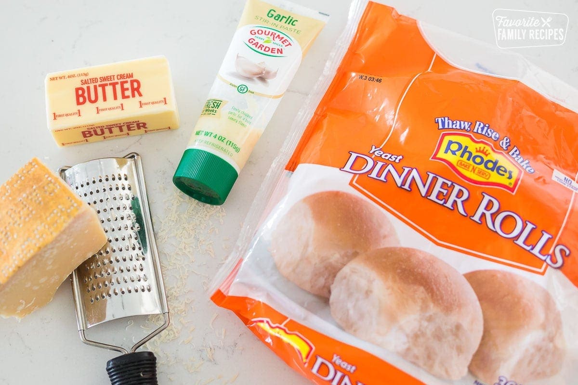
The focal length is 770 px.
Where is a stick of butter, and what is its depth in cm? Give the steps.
Position in the image: (111, 101)
Opposite edges: (46, 111), (173, 92)
Apparent span = √((173 − 46)² + (111 − 92)²) = 128 px
Actual span ≈ 8.2 cm
Distance = focal length × actual span / apparent span = 770 × 8.2 / 128 = 49.3 cm
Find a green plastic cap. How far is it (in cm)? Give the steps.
Position in the image: (204, 176)
Opposite edges: (178, 164), (230, 188)
Apparent span = √((230 − 178)² + (188 − 164)²) = 57 px
Actual span ≈ 3.6 cm
Distance = focal length × actual span / apparent span = 770 × 3.6 / 57 = 48.6 cm
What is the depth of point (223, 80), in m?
0.500
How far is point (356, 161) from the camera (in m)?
0.468
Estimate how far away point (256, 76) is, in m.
0.497
